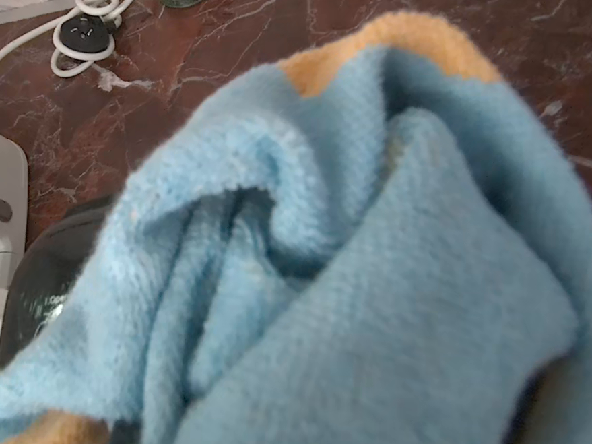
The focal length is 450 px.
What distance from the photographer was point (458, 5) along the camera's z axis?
41.6 cm

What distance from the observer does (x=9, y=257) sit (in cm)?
37.6

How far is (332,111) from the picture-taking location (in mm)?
81

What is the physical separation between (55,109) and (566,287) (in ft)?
1.53

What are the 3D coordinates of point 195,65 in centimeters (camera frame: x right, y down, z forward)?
(-9.8, -14.3, 42.7)

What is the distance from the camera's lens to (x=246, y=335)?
7.8 cm

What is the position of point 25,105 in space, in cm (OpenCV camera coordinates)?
(-29.6, -11.8, 43.6)

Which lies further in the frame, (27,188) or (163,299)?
(27,188)

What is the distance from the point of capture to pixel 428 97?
3.46 inches

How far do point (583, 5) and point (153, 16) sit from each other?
14.39 inches

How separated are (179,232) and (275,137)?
0.91 inches

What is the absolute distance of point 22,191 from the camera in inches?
15.74

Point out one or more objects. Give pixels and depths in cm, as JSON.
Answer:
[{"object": "light blue cloth", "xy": [337, 275], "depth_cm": 7.5}]

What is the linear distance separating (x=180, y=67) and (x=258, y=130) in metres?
0.39

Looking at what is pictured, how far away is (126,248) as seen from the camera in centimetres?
7.4

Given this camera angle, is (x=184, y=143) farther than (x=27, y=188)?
No

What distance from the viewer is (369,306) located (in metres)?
0.07

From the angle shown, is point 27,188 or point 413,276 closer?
point 413,276
